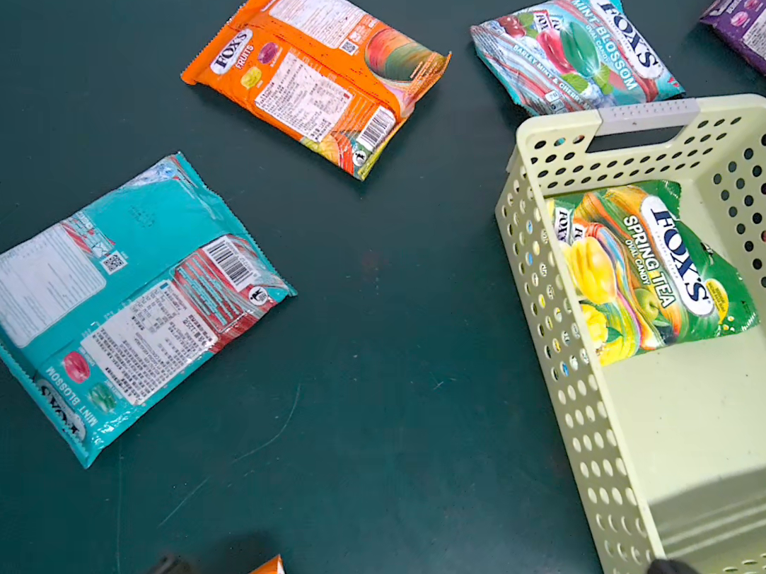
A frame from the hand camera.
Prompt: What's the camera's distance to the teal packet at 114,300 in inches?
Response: approx. 11.3 inches

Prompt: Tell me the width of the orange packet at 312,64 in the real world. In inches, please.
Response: approx. 6.4 inches

